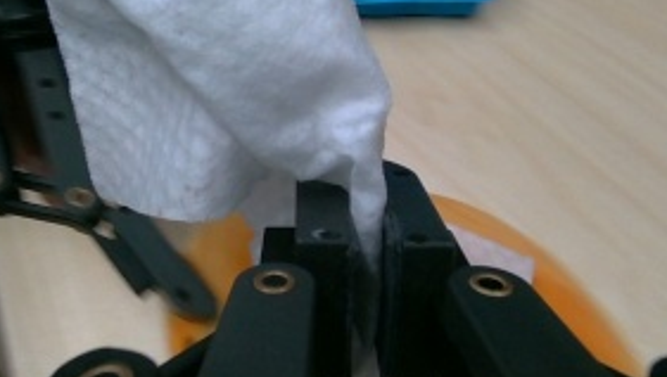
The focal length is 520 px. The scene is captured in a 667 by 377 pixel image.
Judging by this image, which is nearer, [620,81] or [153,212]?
[153,212]

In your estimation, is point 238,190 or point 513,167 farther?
point 513,167

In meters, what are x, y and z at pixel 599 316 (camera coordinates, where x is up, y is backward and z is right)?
(-0.054, -0.227, 0.112)

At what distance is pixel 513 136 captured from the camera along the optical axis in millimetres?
289

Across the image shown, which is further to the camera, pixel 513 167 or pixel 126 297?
pixel 513 167

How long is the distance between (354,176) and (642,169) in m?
0.243

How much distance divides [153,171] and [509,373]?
2.94 inches

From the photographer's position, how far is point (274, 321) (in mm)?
62

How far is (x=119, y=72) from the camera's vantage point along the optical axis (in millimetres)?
90

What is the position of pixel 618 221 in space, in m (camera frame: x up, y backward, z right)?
(-0.016, -0.256, 0.136)

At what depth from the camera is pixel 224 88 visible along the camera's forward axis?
0.080 m

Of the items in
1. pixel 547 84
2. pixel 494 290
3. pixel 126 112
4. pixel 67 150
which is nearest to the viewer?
pixel 494 290

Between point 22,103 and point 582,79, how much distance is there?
0.984ft

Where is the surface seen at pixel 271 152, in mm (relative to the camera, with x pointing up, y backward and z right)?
(6, -88, -11)

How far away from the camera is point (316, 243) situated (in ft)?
0.247

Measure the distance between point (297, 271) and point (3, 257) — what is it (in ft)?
0.757

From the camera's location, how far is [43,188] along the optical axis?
0.414 ft

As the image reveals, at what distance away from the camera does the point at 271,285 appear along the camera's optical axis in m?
0.071

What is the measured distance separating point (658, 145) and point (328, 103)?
26.6cm

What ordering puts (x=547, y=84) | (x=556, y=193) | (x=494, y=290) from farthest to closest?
(x=547, y=84), (x=556, y=193), (x=494, y=290)

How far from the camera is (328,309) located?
0.078m

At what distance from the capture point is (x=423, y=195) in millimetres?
92

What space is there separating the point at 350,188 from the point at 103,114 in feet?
0.164
